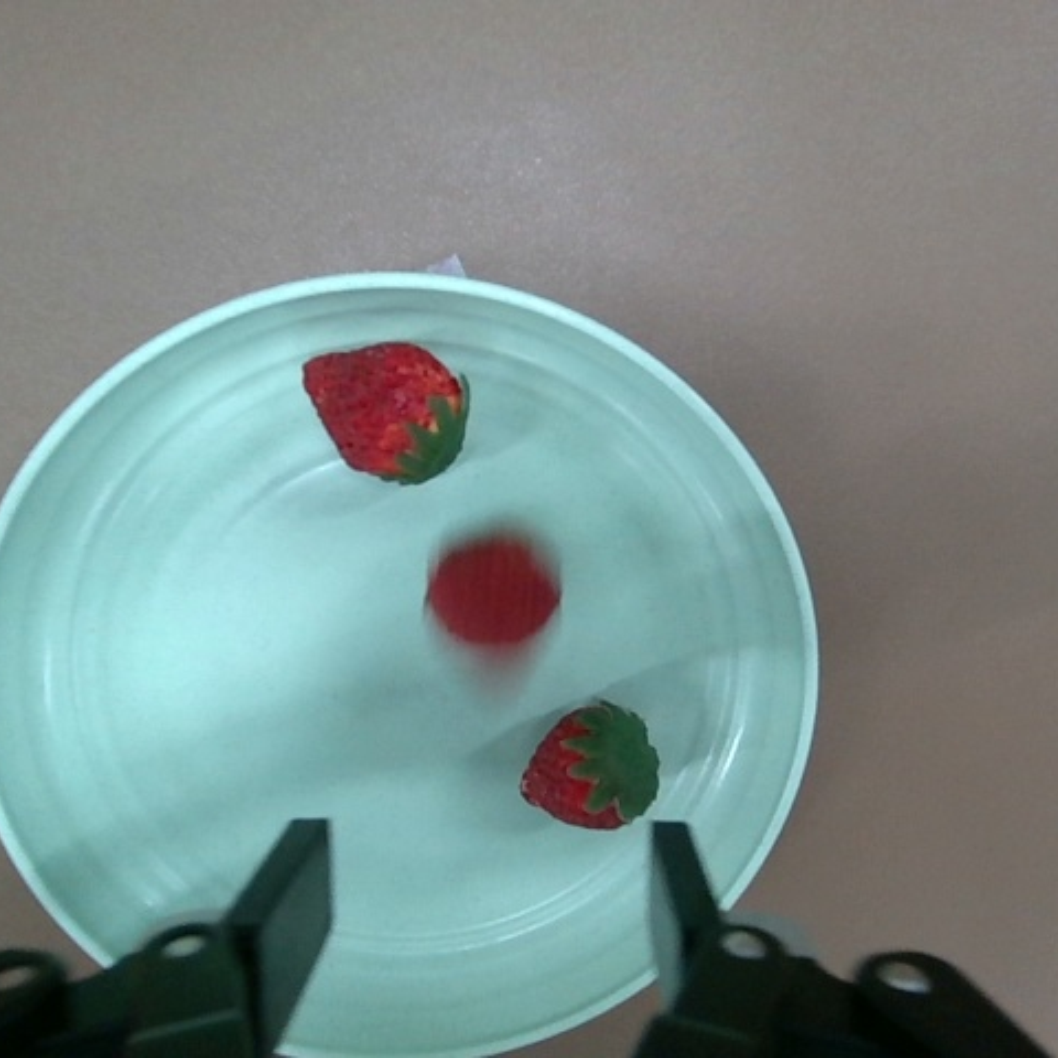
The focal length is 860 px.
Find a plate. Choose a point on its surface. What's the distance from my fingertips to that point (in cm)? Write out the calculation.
Where the fingertips would meet: pixel (488, 861), depth ≈ 16.4 cm
Plate: pixel (76, 552), depth ≈ 19.3 cm
Ahead = object depth - fingertip depth = 19.3 - 16.4 = 2.9 cm
Right of the fingertips ≈ -9.5 cm
Down from the fingertips ≈ -5.9 cm
Distance = √(ahead² + right² + down²) = √(2.9² + (-9.5)² + (-5.9)²) = 11.6 cm
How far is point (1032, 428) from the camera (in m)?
0.23
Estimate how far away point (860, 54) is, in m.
0.21
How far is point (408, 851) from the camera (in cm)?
23.0
